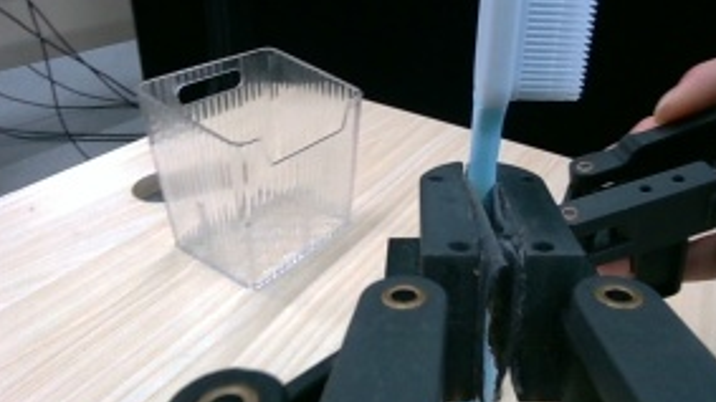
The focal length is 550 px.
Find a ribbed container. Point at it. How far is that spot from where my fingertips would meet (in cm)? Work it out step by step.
Where the fingertips would meet: pixel (479, 205), depth ≈ 11.4 cm
Ribbed container: pixel (251, 115), depth ≈ 39.3 cm
Forward = object depth - fingertip depth = 39.3 - 11.4 = 27.9 cm
Right of the fingertips ≈ -13.9 cm
Down from the fingertips ≈ -4.7 cm
Straight-line distance = sqrt(forward^2 + right^2 + down^2) = sqrt(27.9^2 + (-13.9)^2 + (-4.7)^2) = 31.5 cm
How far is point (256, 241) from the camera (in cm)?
32.4
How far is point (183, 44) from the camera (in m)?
1.411
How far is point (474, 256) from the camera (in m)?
0.079
